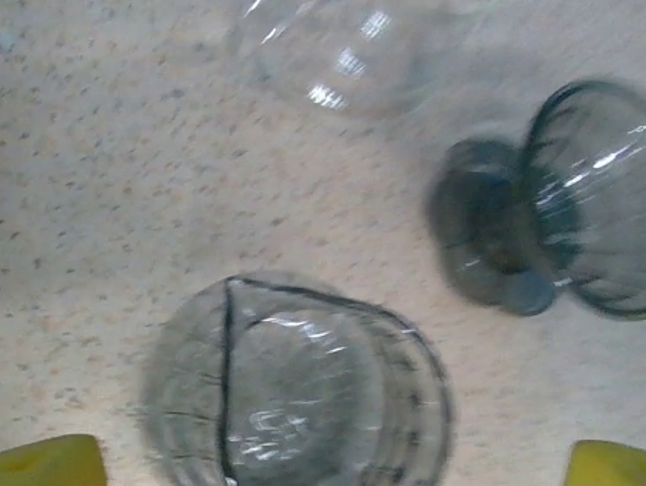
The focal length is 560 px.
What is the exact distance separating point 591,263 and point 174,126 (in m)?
0.215

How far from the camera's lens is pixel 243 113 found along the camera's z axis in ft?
0.889

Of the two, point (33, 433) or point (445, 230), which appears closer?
point (33, 433)

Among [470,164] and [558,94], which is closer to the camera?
[558,94]

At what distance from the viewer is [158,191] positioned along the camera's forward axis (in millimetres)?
251

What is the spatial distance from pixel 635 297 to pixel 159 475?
0.719 feet

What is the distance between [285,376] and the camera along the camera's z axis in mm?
258

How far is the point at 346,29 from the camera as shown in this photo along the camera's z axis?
29.9 cm

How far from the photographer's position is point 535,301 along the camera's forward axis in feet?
1.004

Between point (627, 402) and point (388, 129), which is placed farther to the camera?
point (627, 402)

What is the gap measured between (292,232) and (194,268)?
5.0cm

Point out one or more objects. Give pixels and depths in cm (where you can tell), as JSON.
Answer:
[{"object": "smoky glass jug", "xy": [298, 414]}, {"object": "clear glass vessel", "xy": [354, 18]}, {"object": "dripper", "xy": [616, 198], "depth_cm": 28.1}]

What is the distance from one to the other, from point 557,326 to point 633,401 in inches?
2.81

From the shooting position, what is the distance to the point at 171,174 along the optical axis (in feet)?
0.833

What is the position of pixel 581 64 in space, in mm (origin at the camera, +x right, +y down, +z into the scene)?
(164, -113, 357)

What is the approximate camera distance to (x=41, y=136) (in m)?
0.237

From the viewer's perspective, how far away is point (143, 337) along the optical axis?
9.40 inches

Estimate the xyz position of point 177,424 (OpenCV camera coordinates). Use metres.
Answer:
(-0.051, 0.063, 0.194)
